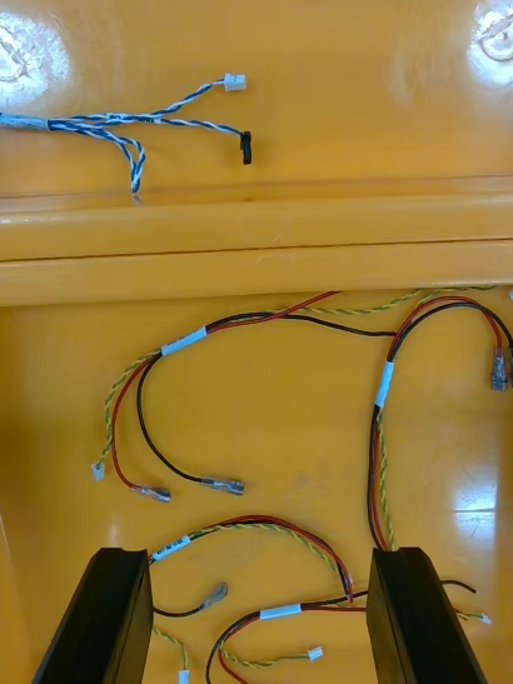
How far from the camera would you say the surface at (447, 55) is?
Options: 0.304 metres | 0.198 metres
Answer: 0.198 metres
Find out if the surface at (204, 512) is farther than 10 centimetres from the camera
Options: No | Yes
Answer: Yes
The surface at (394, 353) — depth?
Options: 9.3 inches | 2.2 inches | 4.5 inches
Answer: 9.3 inches
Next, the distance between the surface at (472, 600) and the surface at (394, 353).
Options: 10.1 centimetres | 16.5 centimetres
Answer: 16.5 centimetres
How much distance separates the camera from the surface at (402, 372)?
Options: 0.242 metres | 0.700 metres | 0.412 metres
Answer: 0.242 metres
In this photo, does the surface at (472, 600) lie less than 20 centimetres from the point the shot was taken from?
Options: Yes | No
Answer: No
